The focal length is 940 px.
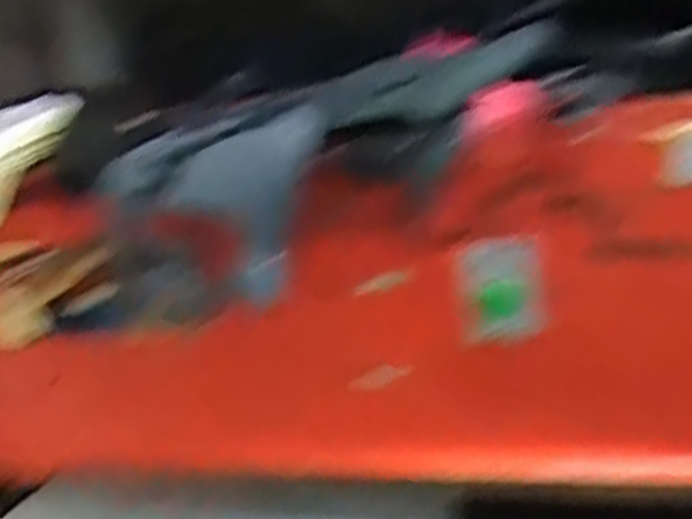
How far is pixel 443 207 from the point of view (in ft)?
2.985

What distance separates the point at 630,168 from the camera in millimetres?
756

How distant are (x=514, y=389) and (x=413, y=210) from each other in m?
0.232

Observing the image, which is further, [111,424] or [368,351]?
[111,424]

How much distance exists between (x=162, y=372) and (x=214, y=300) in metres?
0.128

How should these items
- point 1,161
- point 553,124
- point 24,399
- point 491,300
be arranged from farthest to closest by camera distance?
point 24,399 → point 1,161 → point 491,300 → point 553,124

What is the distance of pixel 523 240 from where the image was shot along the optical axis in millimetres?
783

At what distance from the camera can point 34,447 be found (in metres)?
1.057

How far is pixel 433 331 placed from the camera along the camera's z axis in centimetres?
85.9

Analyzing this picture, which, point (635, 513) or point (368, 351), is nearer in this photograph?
point (635, 513)

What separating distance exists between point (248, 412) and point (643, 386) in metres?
0.406

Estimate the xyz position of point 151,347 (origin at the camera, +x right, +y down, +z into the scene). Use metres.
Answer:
(-0.208, 0.094, 0.996)

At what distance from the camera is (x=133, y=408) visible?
103.5 cm

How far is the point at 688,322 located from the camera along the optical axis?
801 millimetres

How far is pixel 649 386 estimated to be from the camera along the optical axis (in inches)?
35.52

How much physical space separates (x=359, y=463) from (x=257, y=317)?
210 mm

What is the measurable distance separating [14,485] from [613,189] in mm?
741

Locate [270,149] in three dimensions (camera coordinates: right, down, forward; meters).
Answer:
(-0.067, -0.097, 0.824)

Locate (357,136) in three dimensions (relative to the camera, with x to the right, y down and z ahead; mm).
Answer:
(9, -97, 739)

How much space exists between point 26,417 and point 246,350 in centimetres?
28.1

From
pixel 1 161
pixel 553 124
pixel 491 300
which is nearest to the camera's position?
pixel 553 124

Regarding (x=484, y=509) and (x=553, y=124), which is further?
(x=484, y=509)

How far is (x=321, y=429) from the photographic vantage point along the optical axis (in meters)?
0.998
